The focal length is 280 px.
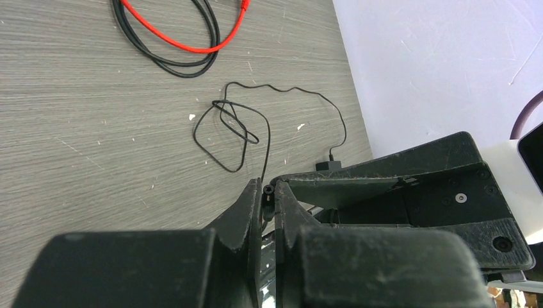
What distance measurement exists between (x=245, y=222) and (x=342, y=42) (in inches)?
29.28

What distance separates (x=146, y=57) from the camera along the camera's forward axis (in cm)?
33.3

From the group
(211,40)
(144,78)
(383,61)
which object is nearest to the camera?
(144,78)

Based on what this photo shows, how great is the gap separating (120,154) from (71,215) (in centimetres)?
7.3

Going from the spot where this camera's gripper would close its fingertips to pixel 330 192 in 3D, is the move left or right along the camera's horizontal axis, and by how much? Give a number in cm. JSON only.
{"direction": "right", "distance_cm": 3.9}

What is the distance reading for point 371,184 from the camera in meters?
0.162

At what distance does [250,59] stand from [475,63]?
487mm

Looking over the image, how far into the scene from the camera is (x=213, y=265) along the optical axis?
0.036 m

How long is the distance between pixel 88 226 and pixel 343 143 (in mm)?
518

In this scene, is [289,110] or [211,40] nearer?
[211,40]

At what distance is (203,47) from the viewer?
1.303ft

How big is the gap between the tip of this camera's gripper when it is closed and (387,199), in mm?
87

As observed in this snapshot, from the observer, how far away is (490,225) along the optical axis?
138 mm

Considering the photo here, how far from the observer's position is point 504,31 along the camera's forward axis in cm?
54.3

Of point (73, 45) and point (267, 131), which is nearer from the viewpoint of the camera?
point (73, 45)

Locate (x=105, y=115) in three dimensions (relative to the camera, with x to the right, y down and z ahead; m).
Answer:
(-0.175, -0.043, 0.289)

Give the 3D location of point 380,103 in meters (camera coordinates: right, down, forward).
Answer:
(0.288, -0.137, 0.727)

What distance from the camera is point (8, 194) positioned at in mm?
226

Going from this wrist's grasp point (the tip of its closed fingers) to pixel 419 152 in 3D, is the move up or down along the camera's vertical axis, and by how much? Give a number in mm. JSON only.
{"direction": "up", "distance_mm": 20}

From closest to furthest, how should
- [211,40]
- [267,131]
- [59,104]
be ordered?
[59,104] → [211,40] → [267,131]

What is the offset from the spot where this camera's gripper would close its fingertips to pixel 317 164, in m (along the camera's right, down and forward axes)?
(0.092, -0.001, 0.394)

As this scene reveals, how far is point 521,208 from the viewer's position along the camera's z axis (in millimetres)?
153

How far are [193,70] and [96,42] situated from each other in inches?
4.56

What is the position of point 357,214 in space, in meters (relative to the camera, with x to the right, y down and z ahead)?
(0.061, 0.041, 0.195)

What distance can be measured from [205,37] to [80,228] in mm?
294

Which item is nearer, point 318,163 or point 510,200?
point 510,200

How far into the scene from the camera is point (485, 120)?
0.589 meters
